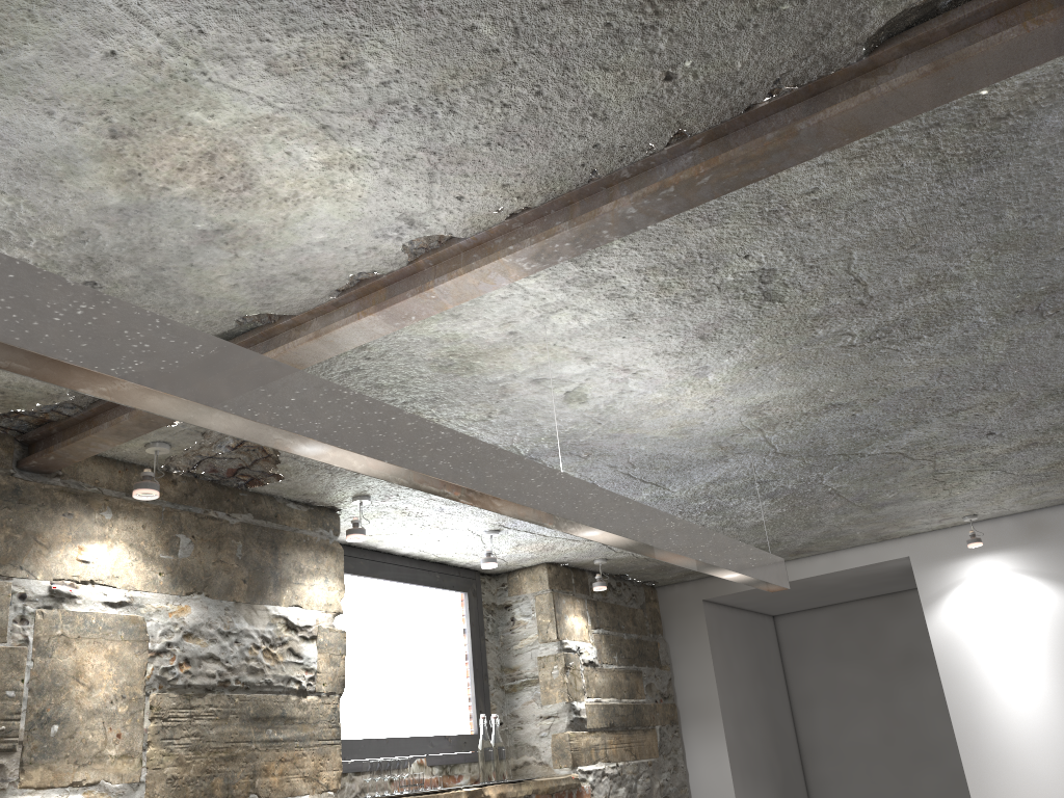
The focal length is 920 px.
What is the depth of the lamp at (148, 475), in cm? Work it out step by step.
Opposite edges: (158, 441), (144, 501)
Actual size: about 18.7 cm
Size in the image = sqrt((158 - 144)^2 + (501 - 441)^2) = 62 px
Depth = focal length * actual size / size in the image = 920 * 18.7 / 62 = 277.5 cm
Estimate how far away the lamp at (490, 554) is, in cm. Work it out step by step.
Opposite edges: (491, 528), (488, 570)
Actual size: about 19.3 cm
Size in the image = sqrt((491 - 488)^2 + (570 - 528)^2) = 42 px
Depth = focal length * actual size / size in the image = 920 * 19.3 / 42 = 422.8 cm
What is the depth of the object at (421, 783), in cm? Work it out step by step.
Opposite edges: (400, 784), (441, 777)
Actual size: about 17.6 cm
Size in the image = sqrt((441 - 400)^2 + (784 - 777)^2) = 42 px
Depth = focal length * actual size / size in the image = 920 * 17.6 / 42 = 385.5 cm
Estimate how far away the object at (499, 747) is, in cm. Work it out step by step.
Opposite edges: (496, 713), (502, 781)
Actual size: about 31.5 cm
Size in the image = sqrt((502 - 496)^2 + (781 - 713)^2) = 68 px
Depth = focal length * actual size / size in the image = 920 * 31.5 / 68 = 426.2 cm
